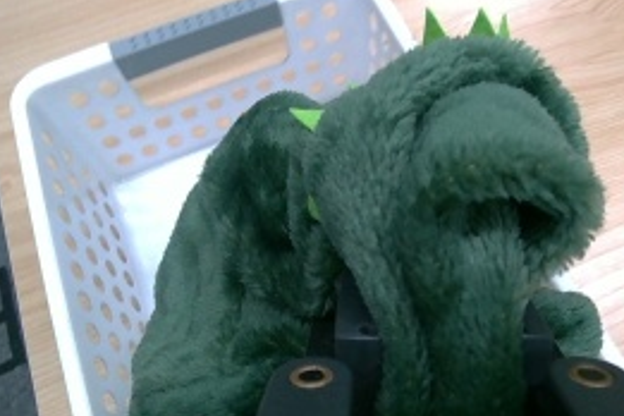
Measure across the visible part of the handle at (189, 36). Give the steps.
Actual span ~ 7.9 cm
Opposite edges: (115, 62), (278, 5)
Apparent span = sqrt((278 - 115)**2 + (62 - 5)**2) = 173 px
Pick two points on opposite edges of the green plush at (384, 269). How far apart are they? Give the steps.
Actual span ~ 10.4 cm
Opposite edges: (187, 202), (599, 343)
Apparent span = sqrt((599 - 187)**2 + (343 - 202)**2) = 435 px
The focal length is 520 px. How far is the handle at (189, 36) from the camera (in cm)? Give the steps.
Depth = focal length * actual span / apparent span = 520 * 7.9 / 173 = 23.7 cm
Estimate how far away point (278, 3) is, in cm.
24.2
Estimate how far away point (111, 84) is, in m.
0.240
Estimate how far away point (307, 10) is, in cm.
25.0
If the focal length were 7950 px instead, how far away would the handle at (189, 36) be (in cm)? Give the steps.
Depth = focal length * actual span / apparent span = 7950 * 7.9 / 173 = 363.0 cm
